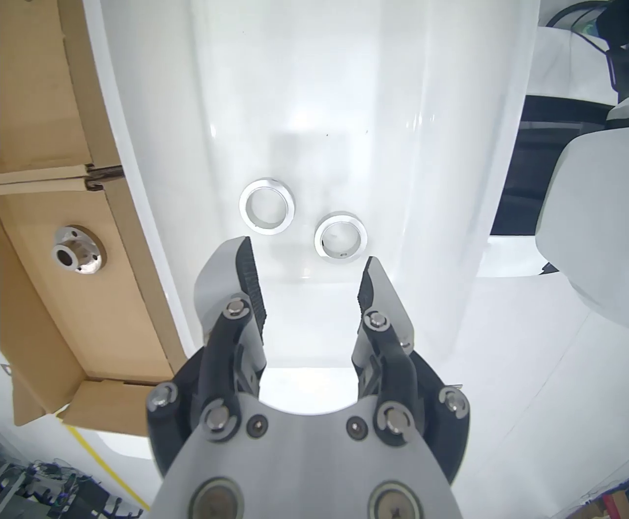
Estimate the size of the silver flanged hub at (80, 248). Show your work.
Physical size ≈ 4.7 cm
Endpoints: (76, 272), (84, 227)
Size in pixels = √((84 − 76)² + (272 − 227)²) = 46 px
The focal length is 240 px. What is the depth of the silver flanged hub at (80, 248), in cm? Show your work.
Distance from the camera = focal length × physical size ÷ size in pixels = 240 × 4.7 ÷ 46 = 24.5 cm
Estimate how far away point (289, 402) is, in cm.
34.6
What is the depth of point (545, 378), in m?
1.316
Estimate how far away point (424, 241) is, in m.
0.226
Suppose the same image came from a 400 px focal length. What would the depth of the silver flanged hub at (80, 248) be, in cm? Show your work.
Distance from the camera = focal length × physical size ÷ size in pixels = 400 × 4.7 ÷ 46 = 40.9 cm
